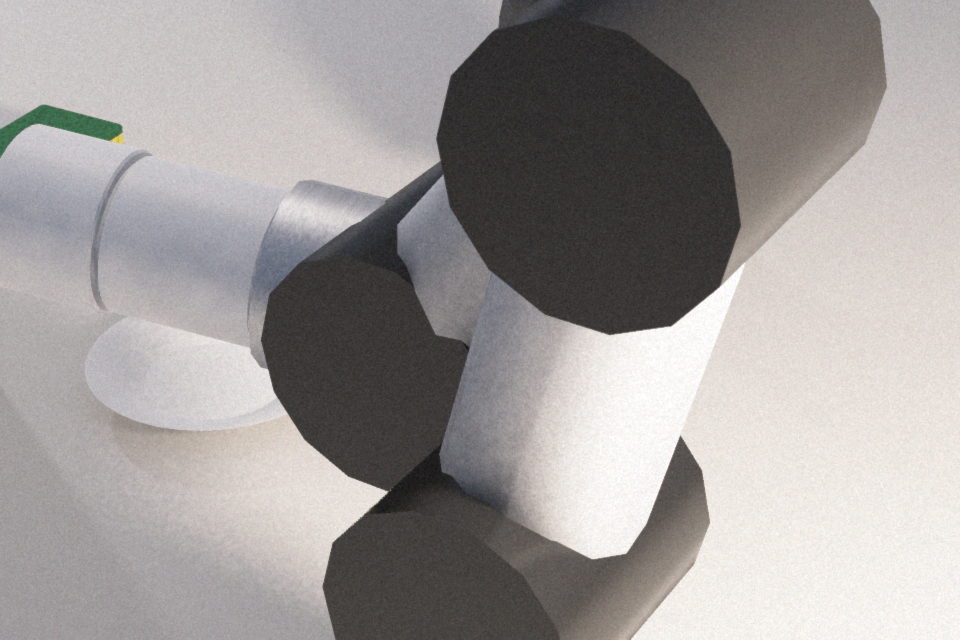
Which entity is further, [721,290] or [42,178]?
[42,178]

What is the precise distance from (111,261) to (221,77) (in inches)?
27.40

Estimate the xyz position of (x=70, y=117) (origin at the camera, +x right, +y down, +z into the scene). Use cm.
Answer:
(-26.8, -13.3, 139.0)

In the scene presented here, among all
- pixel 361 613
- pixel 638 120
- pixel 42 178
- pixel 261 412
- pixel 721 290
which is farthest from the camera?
pixel 261 412

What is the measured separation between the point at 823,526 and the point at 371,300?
36.7 centimetres

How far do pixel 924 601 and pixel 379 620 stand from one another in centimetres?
35.2

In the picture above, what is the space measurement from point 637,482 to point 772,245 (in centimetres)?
60.8

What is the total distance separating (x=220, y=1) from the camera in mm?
1651

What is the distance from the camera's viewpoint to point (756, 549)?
3.457 feet

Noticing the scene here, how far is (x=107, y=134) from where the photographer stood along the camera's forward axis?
137.0cm

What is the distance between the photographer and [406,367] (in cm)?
80.0

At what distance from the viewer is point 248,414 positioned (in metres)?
1.142

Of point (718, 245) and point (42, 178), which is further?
point (42, 178)

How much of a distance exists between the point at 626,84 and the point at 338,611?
0.263 m

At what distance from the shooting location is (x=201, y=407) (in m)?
1.153

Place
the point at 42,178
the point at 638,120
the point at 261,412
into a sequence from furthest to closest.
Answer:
the point at 261,412, the point at 42,178, the point at 638,120

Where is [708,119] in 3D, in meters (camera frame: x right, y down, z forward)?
(0.065, -0.057, 0.602)

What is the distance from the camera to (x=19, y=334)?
4.020ft

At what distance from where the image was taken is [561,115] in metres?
0.628

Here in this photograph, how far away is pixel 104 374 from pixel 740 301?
14.82 inches

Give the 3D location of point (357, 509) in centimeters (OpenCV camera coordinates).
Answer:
(-6.2, 9.7, 108.1)

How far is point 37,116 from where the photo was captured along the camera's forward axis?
1.391 m

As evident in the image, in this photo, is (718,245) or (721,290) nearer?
(718,245)
